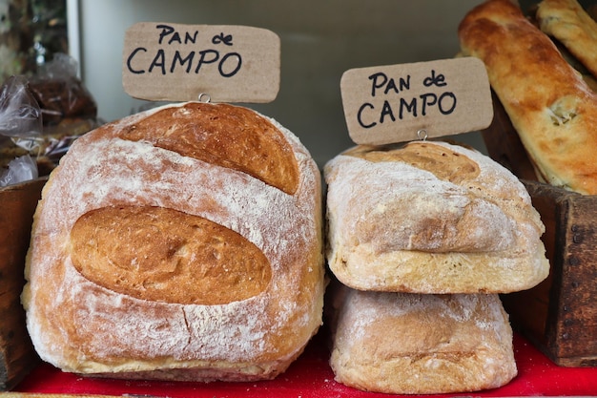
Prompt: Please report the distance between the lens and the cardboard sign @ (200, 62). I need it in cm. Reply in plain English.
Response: The range from the camera to the cardboard sign @ (200, 62) is 73.0 cm.

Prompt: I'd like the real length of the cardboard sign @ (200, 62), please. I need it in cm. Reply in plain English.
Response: The span of the cardboard sign @ (200, 62) along its longest direction is 14.5 cm.

